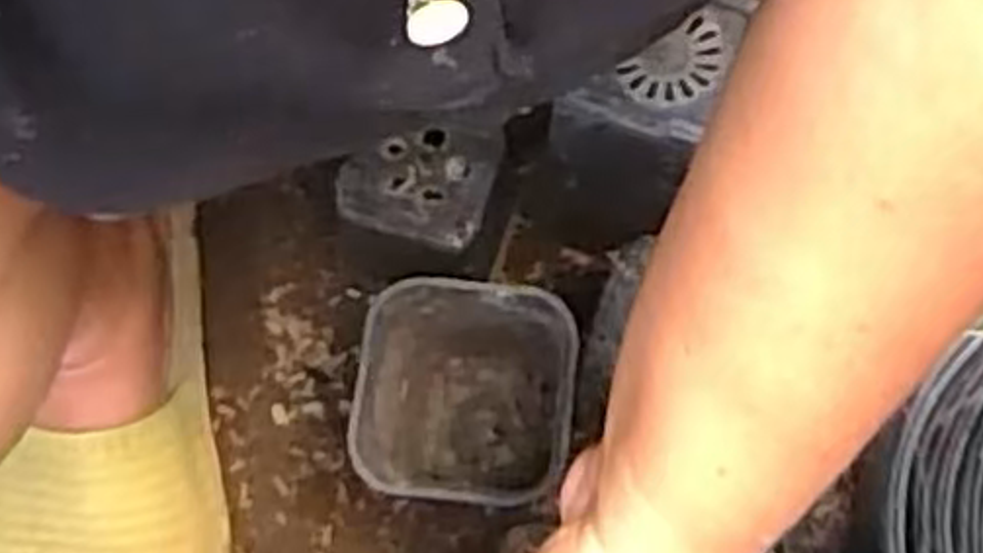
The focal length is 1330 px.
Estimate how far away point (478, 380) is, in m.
0.540
